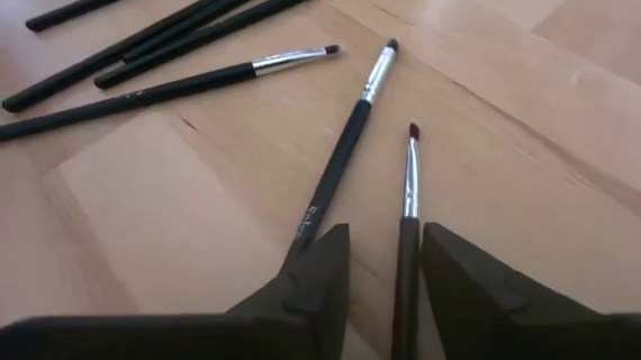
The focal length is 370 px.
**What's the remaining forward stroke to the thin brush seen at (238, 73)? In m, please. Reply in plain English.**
The gripper's remaining advance to be level with the thin brush seen at (238, 73) is 0.037 metres.

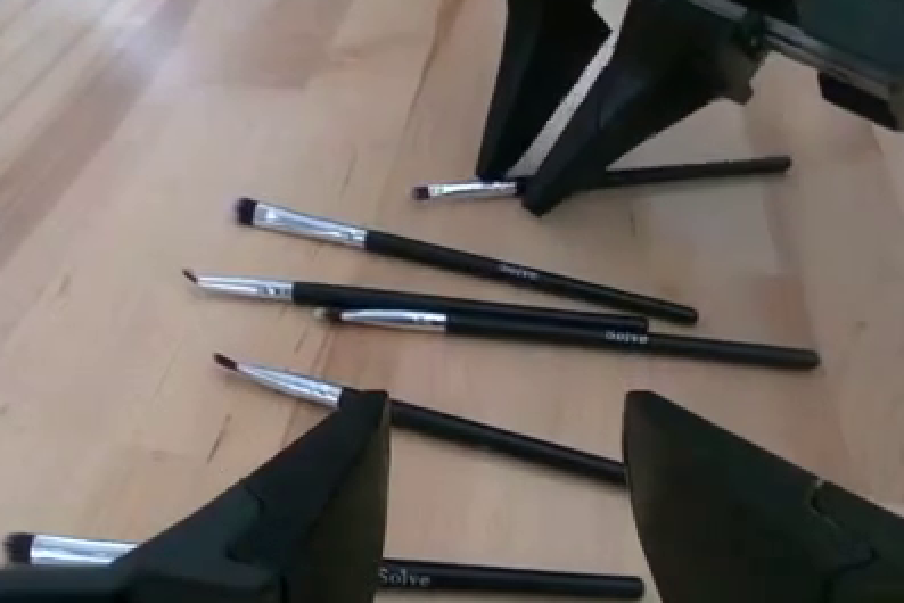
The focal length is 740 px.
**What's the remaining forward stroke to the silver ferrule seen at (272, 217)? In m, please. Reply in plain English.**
The gripper's remaining advance to be level with the silver ferrule seen at (272, 217) is 0.139 metres.

